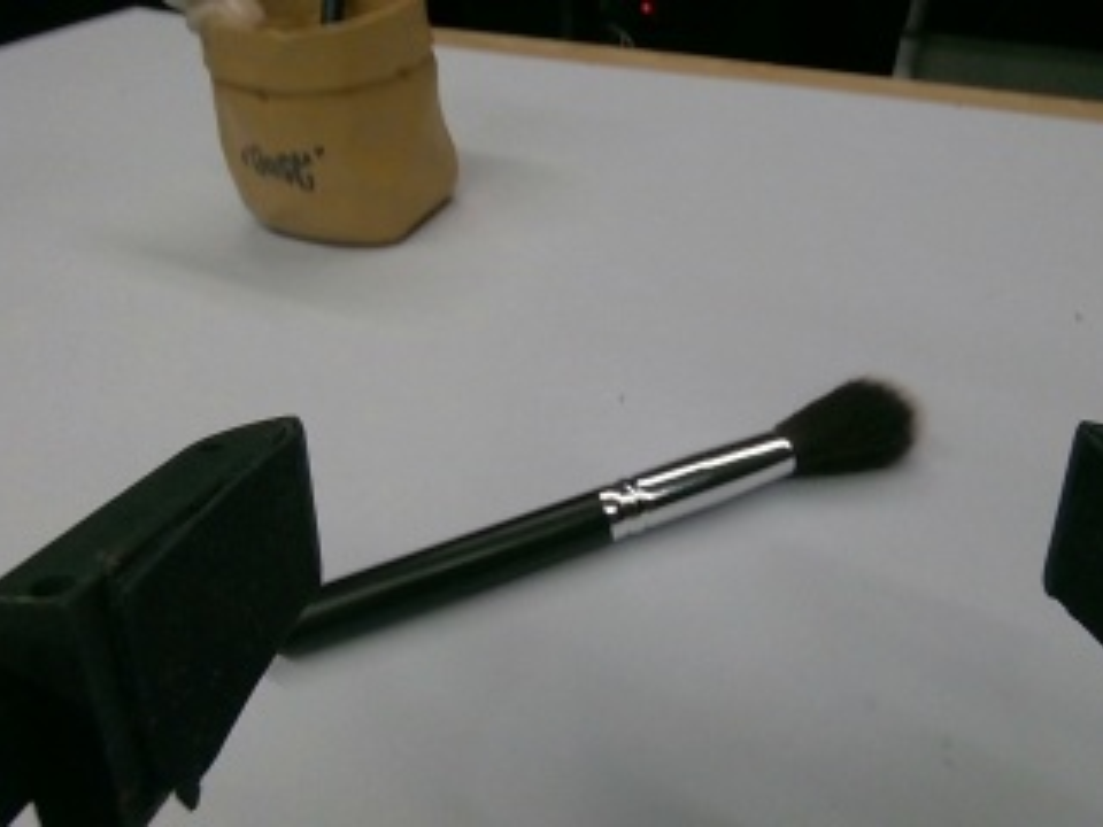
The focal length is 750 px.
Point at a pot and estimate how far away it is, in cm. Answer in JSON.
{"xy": [336, 115], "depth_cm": 24.6}
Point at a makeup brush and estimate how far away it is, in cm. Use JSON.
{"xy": [608, 508], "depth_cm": 16.4}
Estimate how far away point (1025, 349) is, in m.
0.218
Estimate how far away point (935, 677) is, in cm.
14.3
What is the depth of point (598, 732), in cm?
13.9
